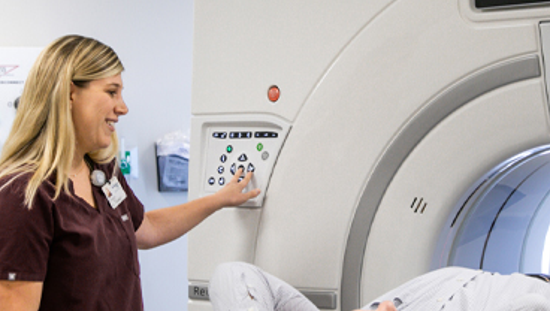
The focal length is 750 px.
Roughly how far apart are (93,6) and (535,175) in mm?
2007

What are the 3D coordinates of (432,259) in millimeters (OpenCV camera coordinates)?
(350, 231, 1655)

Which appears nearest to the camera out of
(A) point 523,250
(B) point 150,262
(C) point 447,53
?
(C) point 447,53

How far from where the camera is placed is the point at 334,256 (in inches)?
64.3

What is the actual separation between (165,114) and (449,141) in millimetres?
1822

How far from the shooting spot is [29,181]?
4.45ft

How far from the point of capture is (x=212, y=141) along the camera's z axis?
1.80 meters

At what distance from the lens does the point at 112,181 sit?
1.59 metres

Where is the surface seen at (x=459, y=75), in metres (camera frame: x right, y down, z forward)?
(0.37, -0.16, 1.53)

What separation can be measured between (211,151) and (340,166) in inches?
13.4

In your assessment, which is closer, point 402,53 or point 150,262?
point 402,53

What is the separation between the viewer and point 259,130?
68.8 inches

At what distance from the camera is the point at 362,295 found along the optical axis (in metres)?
1.63

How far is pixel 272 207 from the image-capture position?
67.4 inches

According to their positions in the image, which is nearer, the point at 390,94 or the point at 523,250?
the point at 390,94

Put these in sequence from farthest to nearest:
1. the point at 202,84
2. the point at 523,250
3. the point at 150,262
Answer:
the point at 150,262, the point at 523,250, the point at 202,84

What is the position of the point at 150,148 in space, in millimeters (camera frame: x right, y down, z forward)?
(-524, -27, 3145)

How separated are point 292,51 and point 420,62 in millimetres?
300

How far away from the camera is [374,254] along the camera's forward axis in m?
1.62

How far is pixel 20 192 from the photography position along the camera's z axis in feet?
4.40

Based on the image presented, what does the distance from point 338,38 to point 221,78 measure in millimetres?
309

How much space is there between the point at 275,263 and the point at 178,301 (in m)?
1.59

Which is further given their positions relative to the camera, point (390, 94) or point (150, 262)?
point (150, 262)
